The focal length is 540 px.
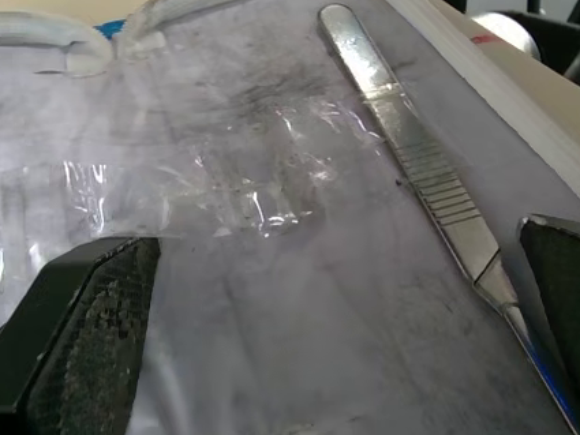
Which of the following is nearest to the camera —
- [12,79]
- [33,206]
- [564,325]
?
[564,325]

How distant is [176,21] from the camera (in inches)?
6.05

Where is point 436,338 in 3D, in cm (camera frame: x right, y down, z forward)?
(2.4, 2.0, 9.1)

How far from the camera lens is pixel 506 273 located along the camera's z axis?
97 millimetres

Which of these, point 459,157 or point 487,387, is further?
point 459,157

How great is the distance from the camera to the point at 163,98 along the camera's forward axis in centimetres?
13.2

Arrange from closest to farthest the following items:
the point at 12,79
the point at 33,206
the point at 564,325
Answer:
1. the point at 564,325
2. the point at 33,206
3. the point at 12,79

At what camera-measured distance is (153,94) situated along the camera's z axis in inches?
5.24

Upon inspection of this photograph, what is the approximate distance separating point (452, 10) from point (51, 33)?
11.7cm

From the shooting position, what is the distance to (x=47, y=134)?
0.126 metres

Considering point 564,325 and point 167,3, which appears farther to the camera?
point 167,3

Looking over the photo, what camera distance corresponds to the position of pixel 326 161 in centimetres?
11.5

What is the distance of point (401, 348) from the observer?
0.091m

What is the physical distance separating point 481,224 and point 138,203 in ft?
0.225

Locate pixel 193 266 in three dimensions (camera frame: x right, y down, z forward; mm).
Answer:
(-18, 9, 102)

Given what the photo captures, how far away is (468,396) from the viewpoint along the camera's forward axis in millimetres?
86

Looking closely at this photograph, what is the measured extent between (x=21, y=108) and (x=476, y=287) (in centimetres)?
11.4

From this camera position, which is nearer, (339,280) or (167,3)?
(339,280)

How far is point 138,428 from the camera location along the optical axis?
0.085m

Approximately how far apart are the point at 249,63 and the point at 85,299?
0.087 metres

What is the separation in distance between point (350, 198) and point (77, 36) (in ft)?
0.314

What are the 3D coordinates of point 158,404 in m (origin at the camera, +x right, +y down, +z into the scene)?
(-0.021, 0.030, 0.087)

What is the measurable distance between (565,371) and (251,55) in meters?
0.102
